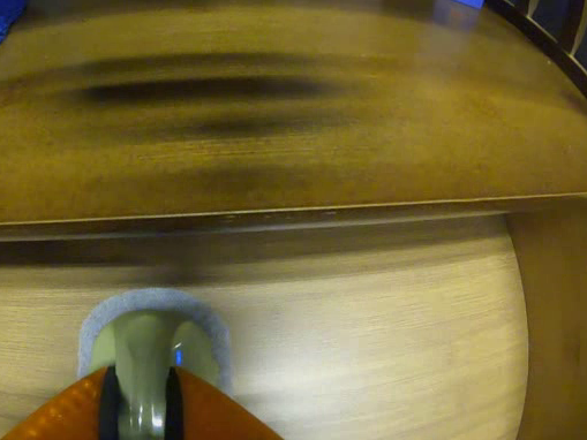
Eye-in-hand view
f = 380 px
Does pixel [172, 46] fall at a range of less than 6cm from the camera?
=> No
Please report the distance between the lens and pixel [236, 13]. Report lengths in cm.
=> 14cm
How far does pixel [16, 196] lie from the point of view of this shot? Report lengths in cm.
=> 8cm
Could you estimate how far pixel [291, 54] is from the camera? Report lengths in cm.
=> 13cm
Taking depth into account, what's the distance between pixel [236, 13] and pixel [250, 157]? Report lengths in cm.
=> 9cm
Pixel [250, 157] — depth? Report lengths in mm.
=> 101mm
